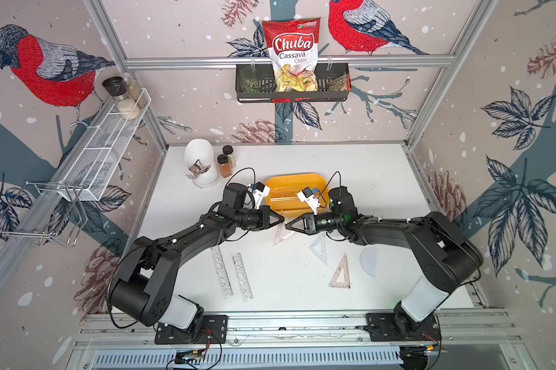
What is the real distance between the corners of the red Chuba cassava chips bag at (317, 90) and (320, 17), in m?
0.221
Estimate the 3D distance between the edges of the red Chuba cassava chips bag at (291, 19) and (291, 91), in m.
0.220
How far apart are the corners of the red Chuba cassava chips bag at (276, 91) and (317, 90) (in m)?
0.140
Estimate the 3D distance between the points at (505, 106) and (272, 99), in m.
0.703
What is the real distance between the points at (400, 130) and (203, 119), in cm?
93.0
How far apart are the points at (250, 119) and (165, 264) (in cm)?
83.5
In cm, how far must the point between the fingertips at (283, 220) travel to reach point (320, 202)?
13.4
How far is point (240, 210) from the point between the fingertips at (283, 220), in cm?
15.9
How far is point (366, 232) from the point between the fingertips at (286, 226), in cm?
26.5
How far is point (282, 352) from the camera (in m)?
0.713
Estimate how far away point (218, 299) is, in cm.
80.7
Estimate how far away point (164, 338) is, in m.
0.730
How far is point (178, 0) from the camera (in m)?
0.818
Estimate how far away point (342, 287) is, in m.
0.824
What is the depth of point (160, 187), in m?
1.080
